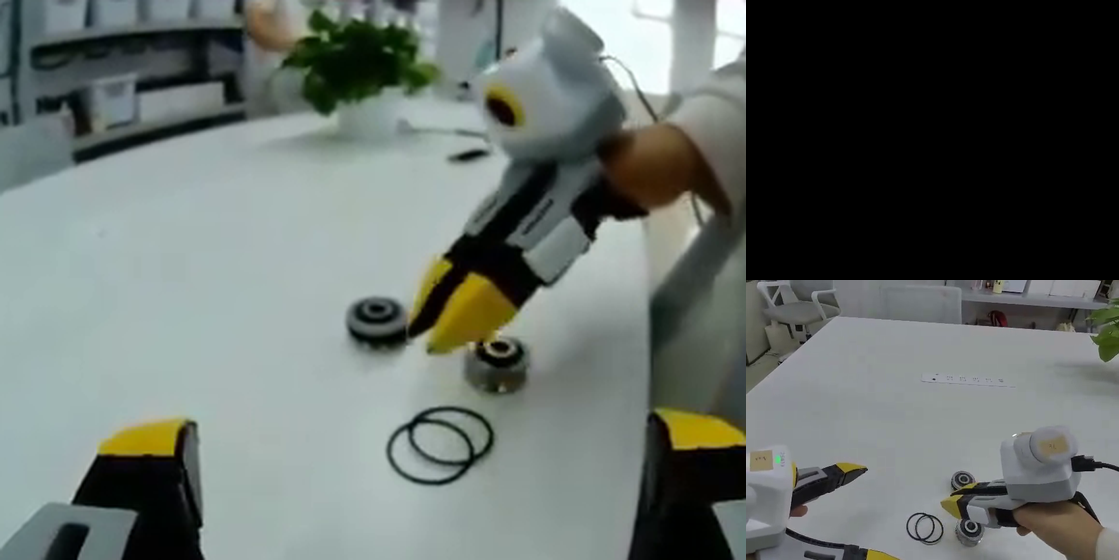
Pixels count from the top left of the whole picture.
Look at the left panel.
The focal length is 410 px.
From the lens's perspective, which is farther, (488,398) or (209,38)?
(209,38)

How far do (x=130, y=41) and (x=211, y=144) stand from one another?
5.726 ft

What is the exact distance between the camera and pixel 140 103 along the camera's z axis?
1.994 meters

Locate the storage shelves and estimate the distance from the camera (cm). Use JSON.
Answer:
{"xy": [118, 49], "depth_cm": 195.5}

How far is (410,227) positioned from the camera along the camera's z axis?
1.499 ft

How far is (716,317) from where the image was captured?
0.230 meters

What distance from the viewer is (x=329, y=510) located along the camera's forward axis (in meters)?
0.169

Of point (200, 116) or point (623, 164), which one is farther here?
point (200, 116)

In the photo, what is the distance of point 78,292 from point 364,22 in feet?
2.579

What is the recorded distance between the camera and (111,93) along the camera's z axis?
5.814ft

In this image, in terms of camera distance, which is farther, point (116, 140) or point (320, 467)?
point (116, 140)

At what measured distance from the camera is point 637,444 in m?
0.182

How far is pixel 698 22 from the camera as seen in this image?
116.33 inches

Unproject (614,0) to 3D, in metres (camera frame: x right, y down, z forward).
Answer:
(2.859, -3.330, 3.466)

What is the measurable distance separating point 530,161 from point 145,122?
2.420m

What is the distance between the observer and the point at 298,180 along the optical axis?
0.623m

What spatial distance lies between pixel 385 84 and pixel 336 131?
24.9 centimetres

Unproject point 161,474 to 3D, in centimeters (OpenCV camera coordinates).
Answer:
(-4.8, 4.4, 7.6)
